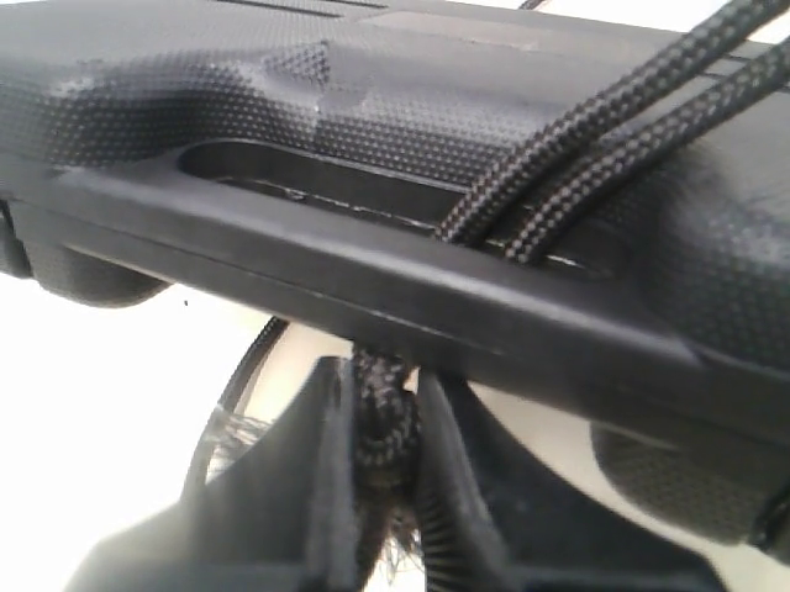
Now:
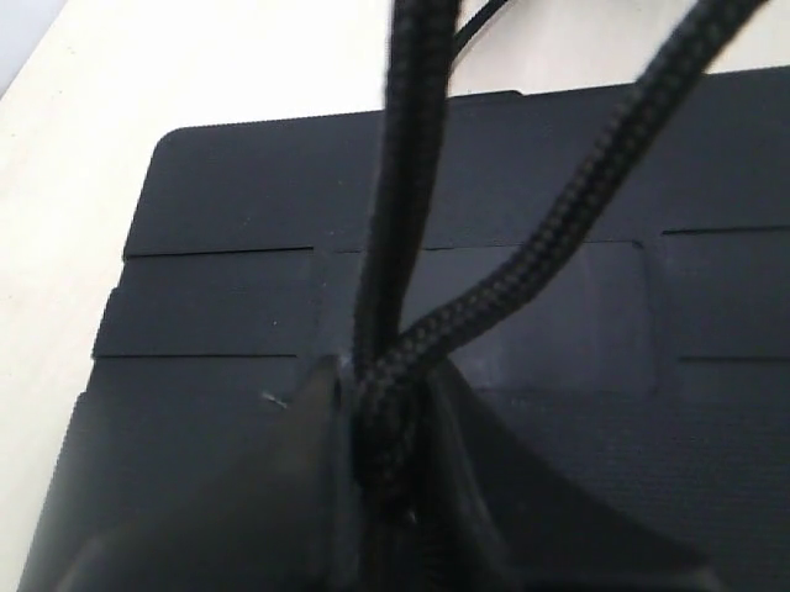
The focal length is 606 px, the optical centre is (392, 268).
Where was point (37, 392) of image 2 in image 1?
hidden
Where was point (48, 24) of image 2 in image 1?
out of view
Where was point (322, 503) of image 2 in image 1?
on the gripper
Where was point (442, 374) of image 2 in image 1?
on the gripper
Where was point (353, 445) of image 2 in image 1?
on the gripper
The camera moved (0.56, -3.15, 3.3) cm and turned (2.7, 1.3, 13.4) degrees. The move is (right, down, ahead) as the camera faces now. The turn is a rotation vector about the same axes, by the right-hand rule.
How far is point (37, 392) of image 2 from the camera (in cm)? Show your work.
Match in image 1: hidden, so can't triangulate
Depth by eye: about 28.7 cm
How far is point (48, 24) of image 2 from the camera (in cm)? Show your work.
Match in image 1: out of view, so can't triangulate
Depth by eye: about 39.1 cm
